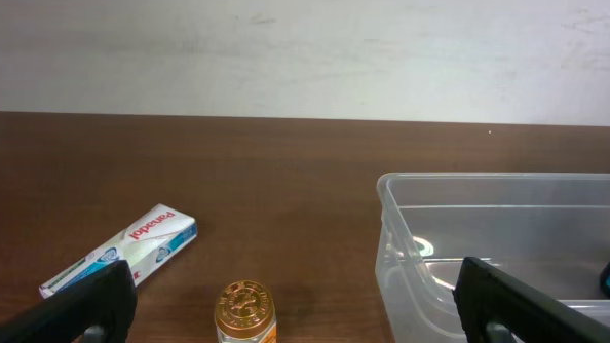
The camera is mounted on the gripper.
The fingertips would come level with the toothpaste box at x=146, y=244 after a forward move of 16 cm.
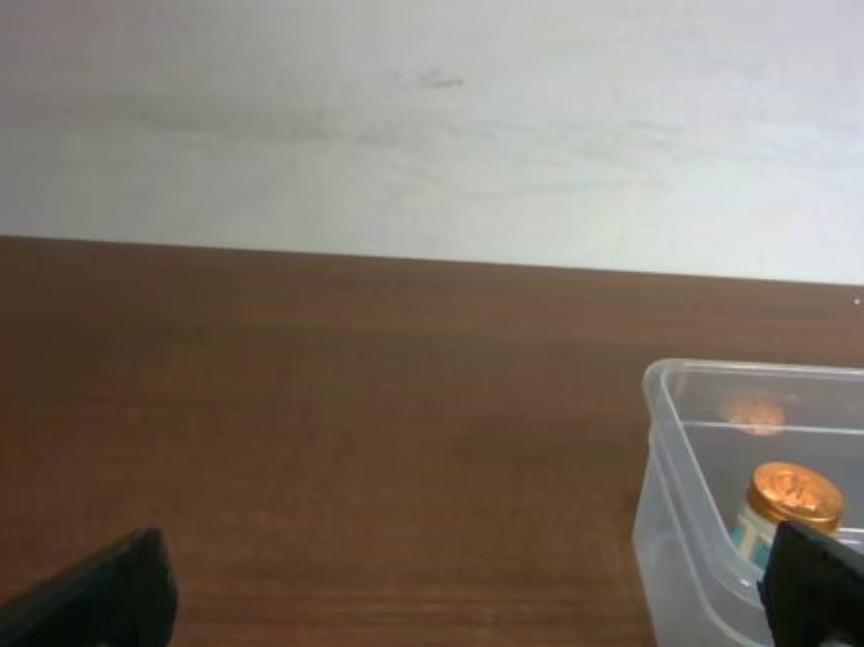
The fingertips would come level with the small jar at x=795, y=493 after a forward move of 15 cm.
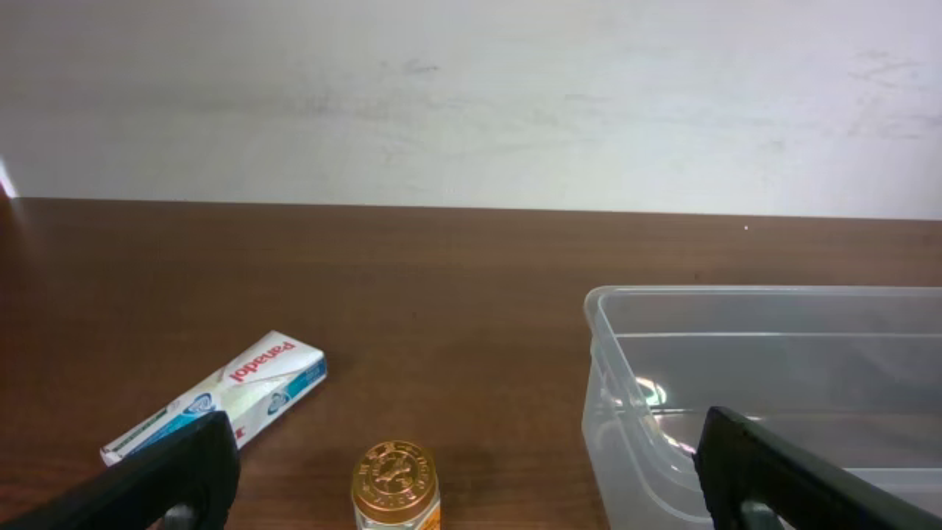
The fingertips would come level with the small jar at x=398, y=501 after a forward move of 8 cm.
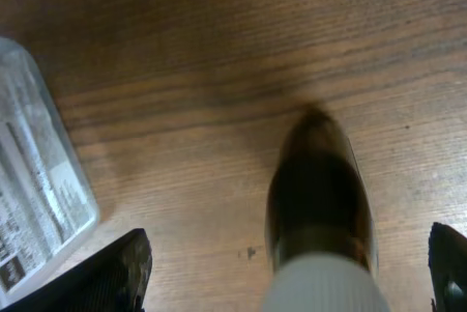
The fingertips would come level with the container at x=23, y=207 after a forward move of 4 cm.
